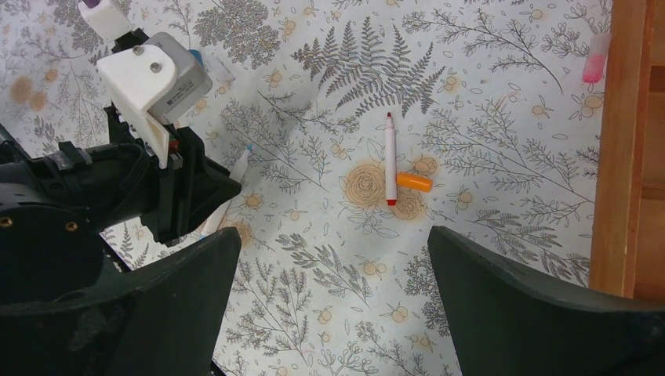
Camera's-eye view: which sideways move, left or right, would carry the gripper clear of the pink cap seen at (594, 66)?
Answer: left
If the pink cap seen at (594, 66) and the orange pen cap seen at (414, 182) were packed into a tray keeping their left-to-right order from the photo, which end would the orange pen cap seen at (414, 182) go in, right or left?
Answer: left
